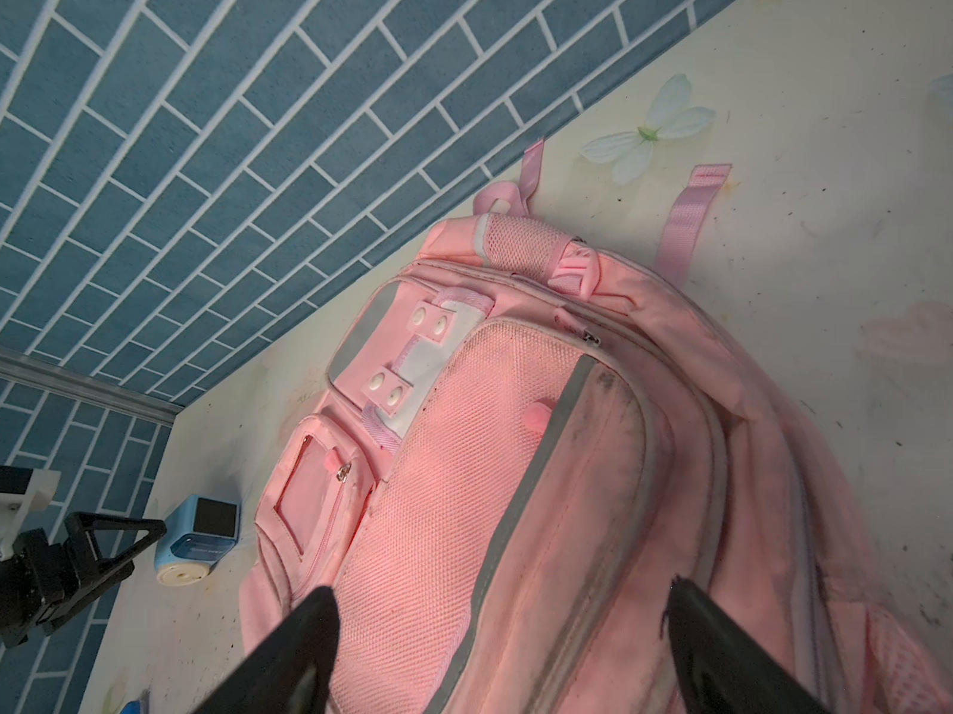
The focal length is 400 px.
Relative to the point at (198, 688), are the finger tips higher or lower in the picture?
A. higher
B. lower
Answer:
A.
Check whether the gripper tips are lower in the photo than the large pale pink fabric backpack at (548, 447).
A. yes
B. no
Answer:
A.
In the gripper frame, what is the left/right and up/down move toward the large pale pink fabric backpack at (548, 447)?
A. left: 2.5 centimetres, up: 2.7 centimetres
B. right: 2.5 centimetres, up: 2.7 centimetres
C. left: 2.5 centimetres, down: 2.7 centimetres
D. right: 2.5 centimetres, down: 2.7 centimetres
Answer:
D.
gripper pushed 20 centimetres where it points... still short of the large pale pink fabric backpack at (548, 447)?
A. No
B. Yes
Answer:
A.
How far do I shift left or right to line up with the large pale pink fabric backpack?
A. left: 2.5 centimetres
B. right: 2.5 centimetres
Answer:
B.
